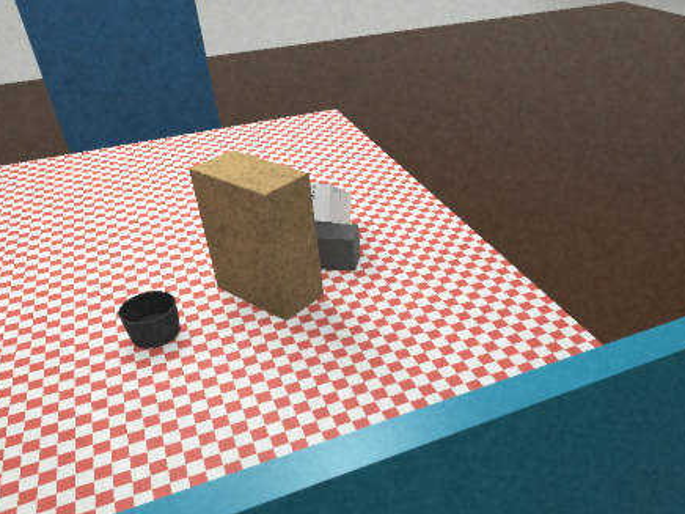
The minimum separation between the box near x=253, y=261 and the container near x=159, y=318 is 7 cm.
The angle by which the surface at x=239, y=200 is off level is 90 degrees.
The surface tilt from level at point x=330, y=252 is 90 degrees.
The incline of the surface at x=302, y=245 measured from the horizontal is 90 degrees.
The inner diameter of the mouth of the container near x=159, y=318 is 6 cm.
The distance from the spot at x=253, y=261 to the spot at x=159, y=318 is 11 cm.
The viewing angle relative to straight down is 59 degrees.
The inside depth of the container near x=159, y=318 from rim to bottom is 3 cm.
